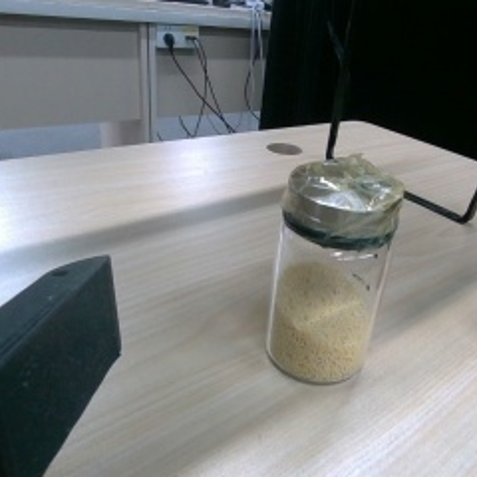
- Give me the width of the taped lid @ x=342, y=199, please. Give it in centimeters. A rough figure will do.
- 5 centimeters.
- what is distance of the taped lid @ x=342, y=199 to the camera
Give it in centimeters. A rough figure will do.
- 19 centimeters.
